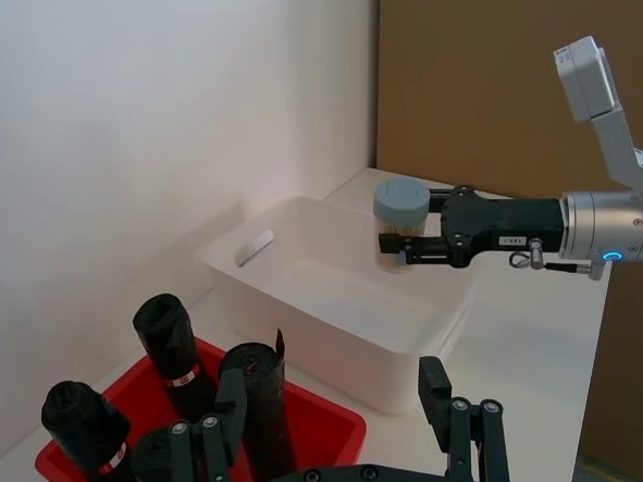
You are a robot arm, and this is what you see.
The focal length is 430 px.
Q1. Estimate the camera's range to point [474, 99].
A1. Depth: 79.1 centimetres.

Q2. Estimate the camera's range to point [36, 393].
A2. Depth: 45.3 centimetres.

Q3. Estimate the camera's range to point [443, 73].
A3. Depth: 80.1 centimetres.

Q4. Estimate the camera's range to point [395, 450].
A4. Depth: 42.9 centimetres.

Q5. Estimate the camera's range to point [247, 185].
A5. Depth: 65.8 centimetres.

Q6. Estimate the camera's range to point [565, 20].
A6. Depth: 66.5 centimetres.

